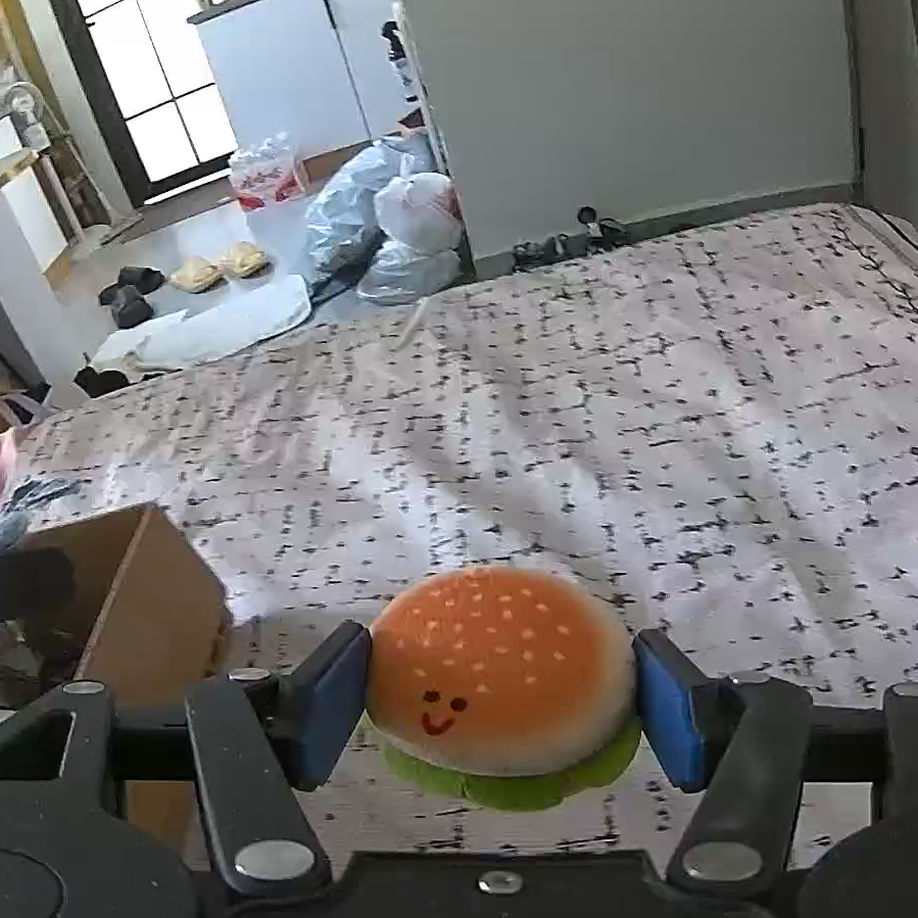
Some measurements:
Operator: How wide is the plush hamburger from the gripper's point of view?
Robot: That'd be about 4.3 cm.
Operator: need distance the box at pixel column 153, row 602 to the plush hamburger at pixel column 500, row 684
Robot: About 30.0 cm apart.
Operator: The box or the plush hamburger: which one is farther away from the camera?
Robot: It would be the box.
